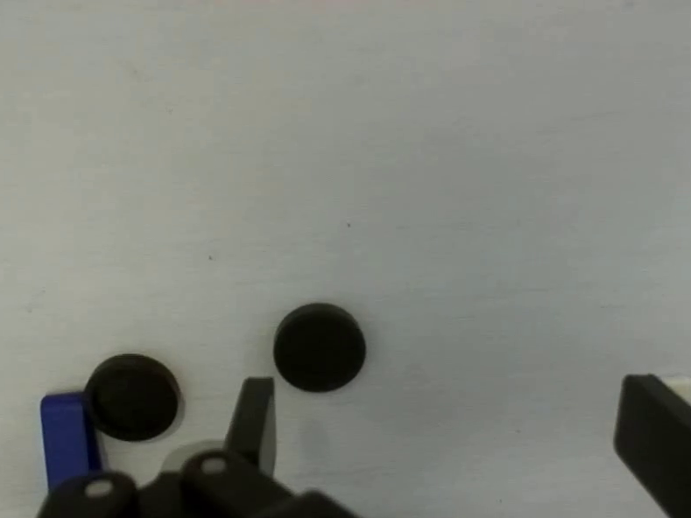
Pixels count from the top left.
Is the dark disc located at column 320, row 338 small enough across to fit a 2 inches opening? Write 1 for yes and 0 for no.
1
